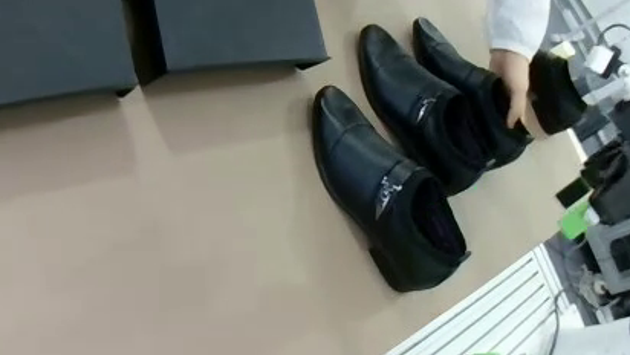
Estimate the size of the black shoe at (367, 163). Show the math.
Real span ≈ 26.9 cm
Opposite edges: (320, 90), (443, 279)
Span in pixels = √((443 - 320)² + (279 - 90)²) = 225 px
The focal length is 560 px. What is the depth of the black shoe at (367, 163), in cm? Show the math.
Depth = focal length × real span / span in pixels = 560 × 26.9 / 225 = 67.0 cm
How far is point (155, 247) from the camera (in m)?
0.516
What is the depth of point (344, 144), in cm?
64.1
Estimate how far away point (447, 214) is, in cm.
63.9
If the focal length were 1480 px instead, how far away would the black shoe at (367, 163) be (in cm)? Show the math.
Depth = focal length × real span / span in pixels = 1480 × 26.9 / 225 = 176.9 cm
